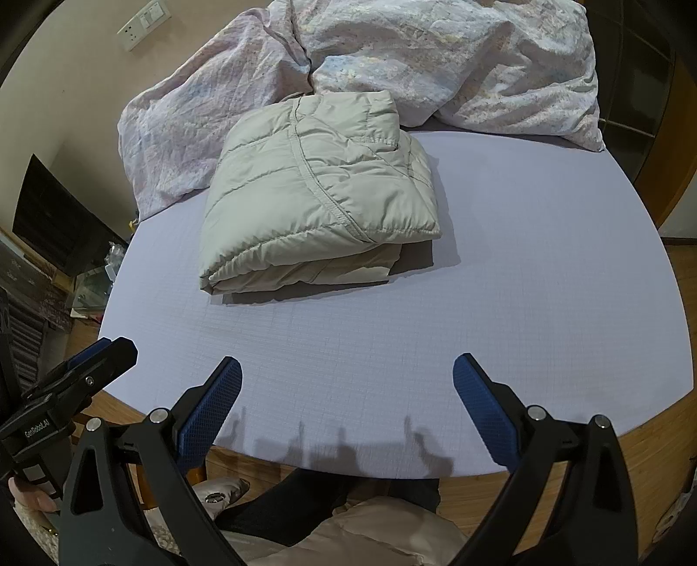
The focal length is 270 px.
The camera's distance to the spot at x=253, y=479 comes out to 76.8 cm.
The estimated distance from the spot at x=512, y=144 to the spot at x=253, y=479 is 125.6 cm.
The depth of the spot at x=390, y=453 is 22.6 cm.
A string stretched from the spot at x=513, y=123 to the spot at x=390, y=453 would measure 53.8 cm.
